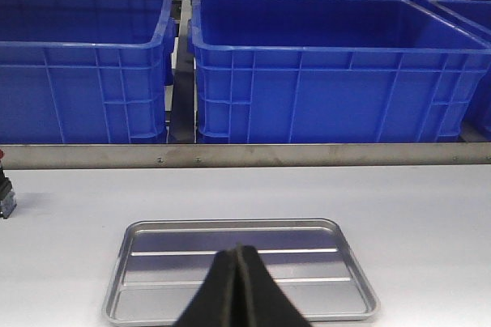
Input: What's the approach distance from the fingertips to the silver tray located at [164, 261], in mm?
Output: Approx. 245 mm
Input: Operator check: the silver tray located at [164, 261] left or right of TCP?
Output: Left
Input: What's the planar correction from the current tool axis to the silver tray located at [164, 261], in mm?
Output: 70 mm left / 157 mm down
